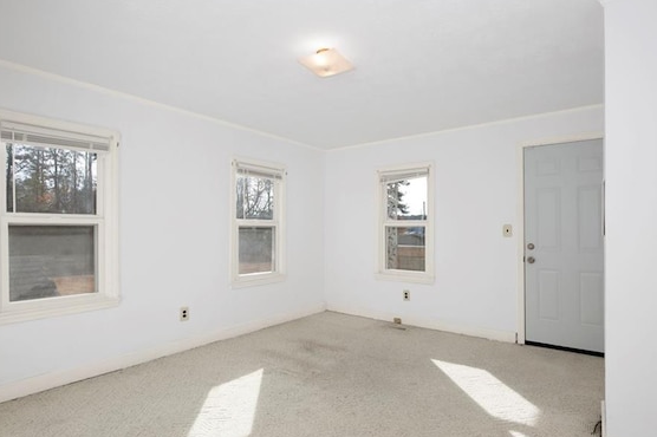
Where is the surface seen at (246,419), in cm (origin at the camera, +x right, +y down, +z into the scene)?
(-50, 124, 229)

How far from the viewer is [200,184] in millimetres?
3844

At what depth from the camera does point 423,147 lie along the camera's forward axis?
4509mm

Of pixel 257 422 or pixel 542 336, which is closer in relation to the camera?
pixel 257 422

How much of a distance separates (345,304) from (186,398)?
2.80 metres

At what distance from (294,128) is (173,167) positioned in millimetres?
1361

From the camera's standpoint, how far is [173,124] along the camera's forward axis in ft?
11.9

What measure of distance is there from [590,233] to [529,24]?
7.47 ft

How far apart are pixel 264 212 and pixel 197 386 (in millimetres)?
2260

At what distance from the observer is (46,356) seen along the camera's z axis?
2792 millimetres

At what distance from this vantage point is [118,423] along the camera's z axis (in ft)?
7.48

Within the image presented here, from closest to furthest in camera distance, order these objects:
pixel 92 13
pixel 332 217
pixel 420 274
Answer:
pixel 92 13 < pixel 420 274 < pixel 332 217

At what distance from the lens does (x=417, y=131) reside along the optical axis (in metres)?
4.37

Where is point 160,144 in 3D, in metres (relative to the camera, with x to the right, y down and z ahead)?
(-1.53, -0.67, 3.53)

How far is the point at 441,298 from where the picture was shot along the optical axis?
170 inches

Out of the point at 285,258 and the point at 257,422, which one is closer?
the point at 257,422

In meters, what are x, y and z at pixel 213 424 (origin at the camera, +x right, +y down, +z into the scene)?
(-0.69, 1.24, 2.24)

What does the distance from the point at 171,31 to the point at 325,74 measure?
95 centimetres

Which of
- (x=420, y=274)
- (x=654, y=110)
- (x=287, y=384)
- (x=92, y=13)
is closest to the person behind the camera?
(x=654, y=110)

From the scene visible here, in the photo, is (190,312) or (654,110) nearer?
(654,110)

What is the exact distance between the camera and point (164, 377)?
117 inches

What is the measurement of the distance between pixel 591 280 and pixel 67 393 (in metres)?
4.44

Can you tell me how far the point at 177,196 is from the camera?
12.0 ft
